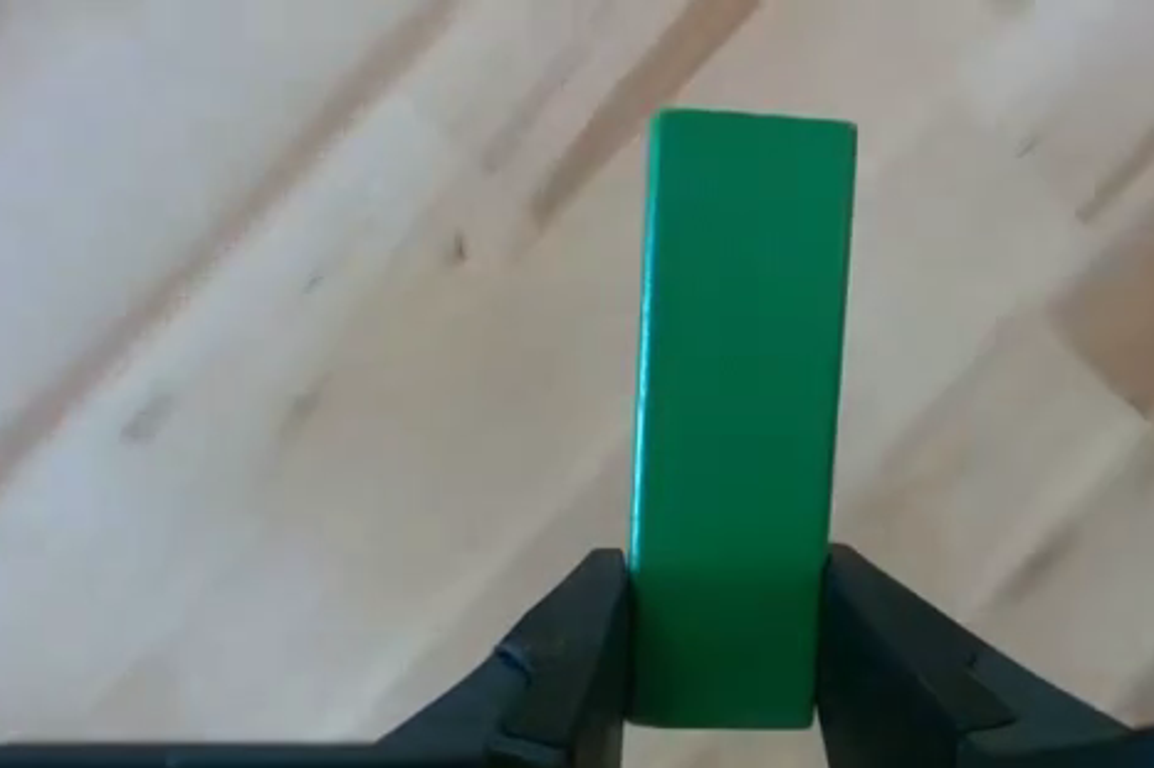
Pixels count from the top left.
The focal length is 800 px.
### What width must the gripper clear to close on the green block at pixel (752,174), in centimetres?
2.3

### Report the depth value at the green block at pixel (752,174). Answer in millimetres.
92

